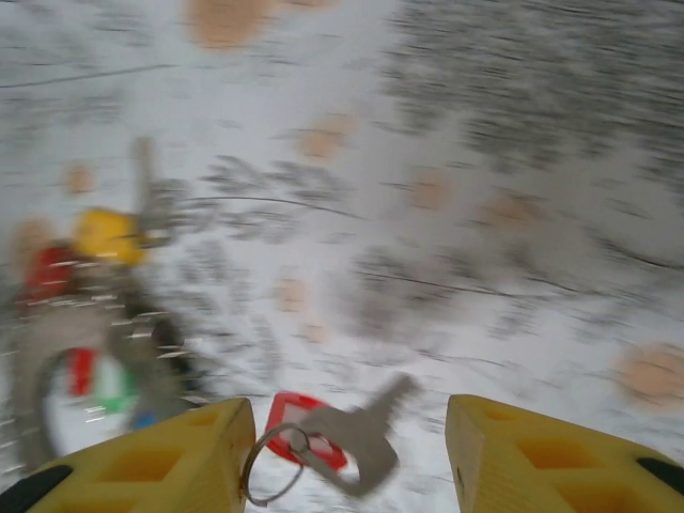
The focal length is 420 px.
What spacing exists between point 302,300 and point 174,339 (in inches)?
2.82

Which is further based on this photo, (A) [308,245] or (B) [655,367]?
(A) [308,245]

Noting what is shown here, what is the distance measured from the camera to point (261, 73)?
0.17 m

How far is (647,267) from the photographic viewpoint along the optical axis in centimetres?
12.8

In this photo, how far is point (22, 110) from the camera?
0.23 metres

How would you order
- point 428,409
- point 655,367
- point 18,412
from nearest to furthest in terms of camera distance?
point 655,367 < point 428,409 < point 18,412

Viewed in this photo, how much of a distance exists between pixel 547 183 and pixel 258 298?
0.395 feet

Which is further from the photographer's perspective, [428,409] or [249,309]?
[249,309]

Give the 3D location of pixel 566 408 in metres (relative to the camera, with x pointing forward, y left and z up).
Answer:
(0.138, -0.074, -0.051)

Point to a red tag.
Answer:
(296, 407)

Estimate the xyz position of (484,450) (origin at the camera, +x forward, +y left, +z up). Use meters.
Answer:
(0.069, -0.023, -0.033)

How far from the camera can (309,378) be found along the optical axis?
0.566 ft

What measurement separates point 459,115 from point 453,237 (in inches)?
1.68

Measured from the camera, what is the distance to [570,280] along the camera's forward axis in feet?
0.45

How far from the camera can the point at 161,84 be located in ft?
0.63

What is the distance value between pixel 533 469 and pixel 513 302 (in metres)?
0.09

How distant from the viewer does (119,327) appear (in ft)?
0.67

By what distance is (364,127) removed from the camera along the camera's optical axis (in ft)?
0.52
